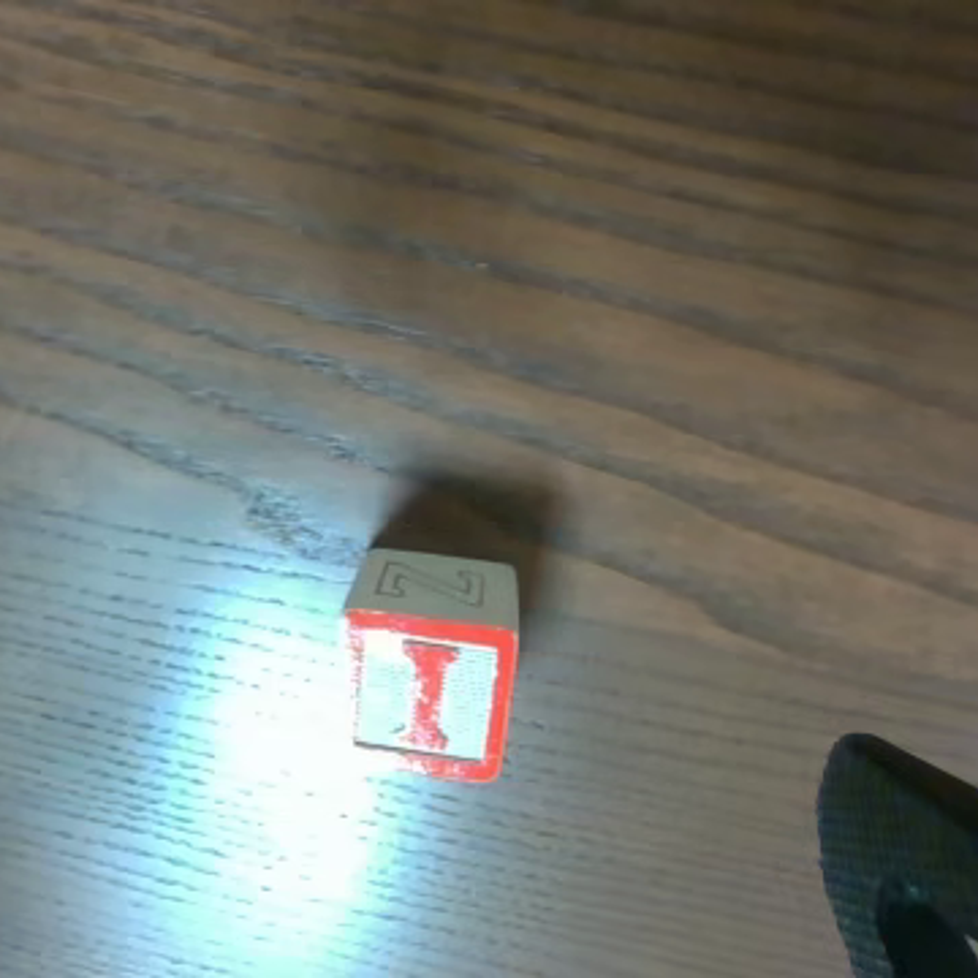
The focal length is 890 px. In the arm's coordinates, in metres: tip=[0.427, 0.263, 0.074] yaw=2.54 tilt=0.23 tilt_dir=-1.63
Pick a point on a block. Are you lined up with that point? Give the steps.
Block: at (433, 615)
Going straight down, the gripper lands at: (420, 621)
Gap right in the picture ≈ 0.002 m
Gap up in the picture ≈ 0.000 m
Picture right, in the arm's axes = (cos(yaw), sin(yaw)) = (cos(2.54), sin(2.54)) = (-0.824, 0.566)
Picture up, in the arm's axes = (-sin(yaw), cos(yaw)) = (-0.566, -0.824)
Move = gap right × picture right + gap up × picture up = 0.002 × (-0.824, 0.566) + 0.000 × (-0.566, -0.824) = (-0.002, 0.001) m
New position = tip + move = (0.427, 0.263) + (-0.002, 0.001) = (0.425, 0.264) m
Length of the move = √((-0.002)² + 0.001²) = 0.002 m
Lined up (within 0.02 m)? 0.002 < 0.02, so yes
